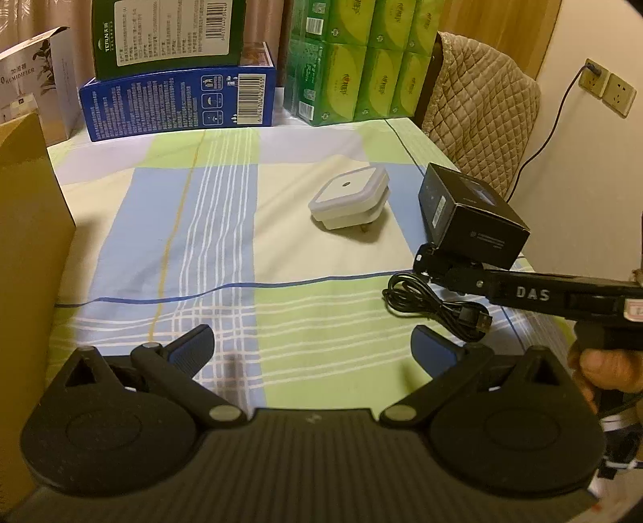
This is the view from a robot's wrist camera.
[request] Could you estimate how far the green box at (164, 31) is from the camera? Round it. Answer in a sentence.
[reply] The distance between the lens and the green box at (164, 31) is 10 in.
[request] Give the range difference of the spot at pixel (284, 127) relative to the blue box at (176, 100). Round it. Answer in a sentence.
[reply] The distance from the camera to the spot at pixel (284, 127) exceeds that to the blue box at (176, 100) by 3 in.
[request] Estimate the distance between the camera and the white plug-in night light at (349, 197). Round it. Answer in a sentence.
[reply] From where the picture was taken, the white plug-in night light at (349, 197) is about 9 in away.
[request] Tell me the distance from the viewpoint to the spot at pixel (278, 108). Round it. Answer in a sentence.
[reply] Along the camera's viewing axis, the spot at pixel (278, 108) is 18 in out.
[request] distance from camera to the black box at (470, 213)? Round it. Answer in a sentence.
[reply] From the viewpoint of this photo, the black box at (470, 213) is 8 in away.
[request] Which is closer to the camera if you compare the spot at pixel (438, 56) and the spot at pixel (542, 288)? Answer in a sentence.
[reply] Depth-wise, of the spot at pixel (438, 56) and the spot at pixel (542, 288), the nearer is the spot at pixel (542, 288).
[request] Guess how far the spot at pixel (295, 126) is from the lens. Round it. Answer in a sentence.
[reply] The spot at pixel (295, 126) appears at a camera distance of 16 in.
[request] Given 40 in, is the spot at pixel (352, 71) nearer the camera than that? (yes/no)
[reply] Yes
